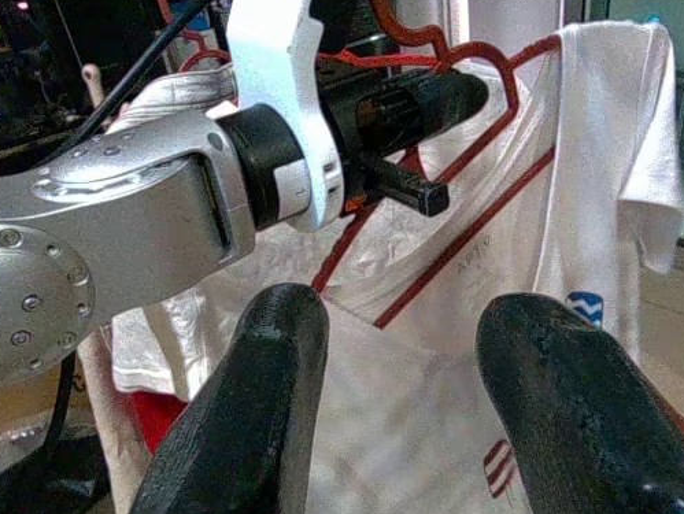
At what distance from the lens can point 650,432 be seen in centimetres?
6.1

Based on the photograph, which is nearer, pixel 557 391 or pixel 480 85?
pixel 557 391

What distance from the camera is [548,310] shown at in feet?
0.285

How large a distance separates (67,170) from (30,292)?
0.139ft

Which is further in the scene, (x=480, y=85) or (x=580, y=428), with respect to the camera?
(x=480, y=85)

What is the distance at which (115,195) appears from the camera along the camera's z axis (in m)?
0.176

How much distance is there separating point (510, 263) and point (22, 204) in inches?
12.96

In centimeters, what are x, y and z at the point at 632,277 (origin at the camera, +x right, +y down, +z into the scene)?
(22.7, 1.6, 42.0)

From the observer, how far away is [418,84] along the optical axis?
0.800ft

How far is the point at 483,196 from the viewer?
0.393 m

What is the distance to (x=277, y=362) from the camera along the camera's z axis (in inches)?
2.84

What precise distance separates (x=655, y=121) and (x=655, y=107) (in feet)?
0.034

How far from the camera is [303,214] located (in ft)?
0.754

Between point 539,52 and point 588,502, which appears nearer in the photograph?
point 588,502

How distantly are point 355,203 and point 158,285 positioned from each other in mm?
92

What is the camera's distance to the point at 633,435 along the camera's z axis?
6.1cm

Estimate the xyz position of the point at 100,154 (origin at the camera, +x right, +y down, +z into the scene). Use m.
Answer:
(-0.082, -0.035, 0.189)

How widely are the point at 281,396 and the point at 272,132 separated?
0.157 metres

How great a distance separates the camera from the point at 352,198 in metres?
0.238

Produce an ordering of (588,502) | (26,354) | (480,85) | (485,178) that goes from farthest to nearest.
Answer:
(485,178)
(480,85)
(26,354)
(588,502)

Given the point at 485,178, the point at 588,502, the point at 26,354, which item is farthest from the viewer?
the point at 485,178

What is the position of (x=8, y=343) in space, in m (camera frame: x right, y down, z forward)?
(-0.102, 0.026, 0.171)

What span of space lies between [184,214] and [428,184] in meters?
0.096
